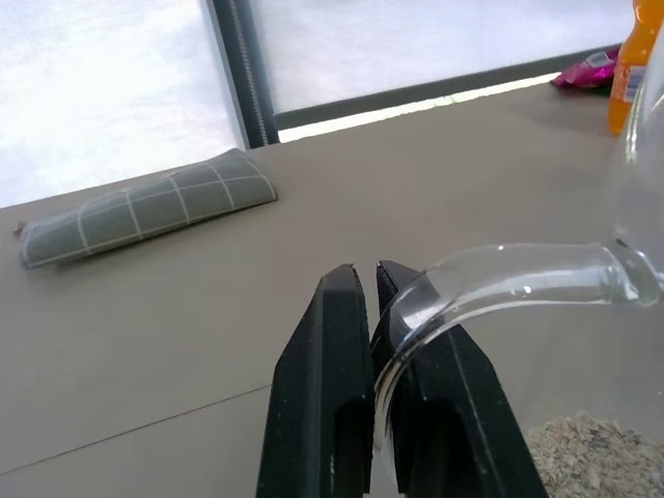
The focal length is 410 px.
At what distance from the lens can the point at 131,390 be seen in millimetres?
208

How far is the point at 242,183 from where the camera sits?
36.1 cm

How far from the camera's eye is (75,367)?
230 mm

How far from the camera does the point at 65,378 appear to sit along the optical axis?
8.82 inches

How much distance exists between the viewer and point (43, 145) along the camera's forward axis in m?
0.580

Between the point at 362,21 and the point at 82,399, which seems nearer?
the point at 82,399

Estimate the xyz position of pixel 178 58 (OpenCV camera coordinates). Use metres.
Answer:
(-0.228, -0.285, 0.594)

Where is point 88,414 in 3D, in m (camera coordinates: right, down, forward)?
(-0.121, 0.080, 0.199)

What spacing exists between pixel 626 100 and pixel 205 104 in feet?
1.778

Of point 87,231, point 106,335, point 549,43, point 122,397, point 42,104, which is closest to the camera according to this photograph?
point 122,397

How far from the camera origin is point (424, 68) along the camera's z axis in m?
0.699

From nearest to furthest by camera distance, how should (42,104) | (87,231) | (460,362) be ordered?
(460,362), (87,231), (42,104)

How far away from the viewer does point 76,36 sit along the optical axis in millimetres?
541

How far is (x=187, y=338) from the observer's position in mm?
234

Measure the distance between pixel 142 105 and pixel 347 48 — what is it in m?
0.327

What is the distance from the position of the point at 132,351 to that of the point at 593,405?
0.750ft

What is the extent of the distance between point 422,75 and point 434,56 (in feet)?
0.114

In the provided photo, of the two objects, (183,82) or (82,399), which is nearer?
(82,399)

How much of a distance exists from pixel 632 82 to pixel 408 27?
39.4 centimetres

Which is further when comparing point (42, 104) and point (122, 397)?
point (42, 104)

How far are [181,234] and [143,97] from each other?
0.369 metres

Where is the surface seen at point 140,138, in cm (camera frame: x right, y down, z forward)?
(-29.5, -17.4, 61.8)

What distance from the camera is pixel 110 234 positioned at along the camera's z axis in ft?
1.033
